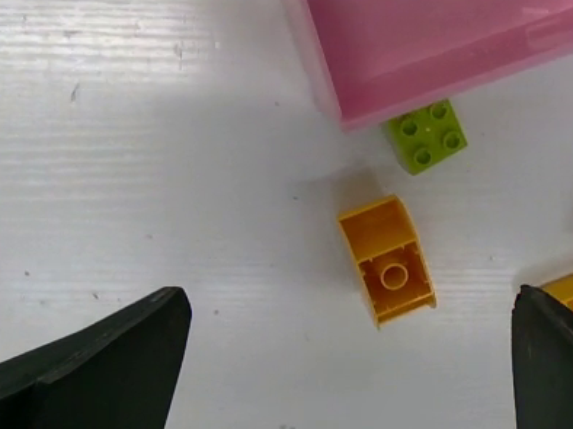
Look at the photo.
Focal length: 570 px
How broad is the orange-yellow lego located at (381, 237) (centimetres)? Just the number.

3.1

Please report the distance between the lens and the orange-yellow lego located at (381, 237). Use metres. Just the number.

0.269

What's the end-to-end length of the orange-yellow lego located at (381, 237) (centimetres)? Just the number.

5.5

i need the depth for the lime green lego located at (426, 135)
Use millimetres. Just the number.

273

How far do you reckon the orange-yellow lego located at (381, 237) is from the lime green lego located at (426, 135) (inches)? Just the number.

2.1

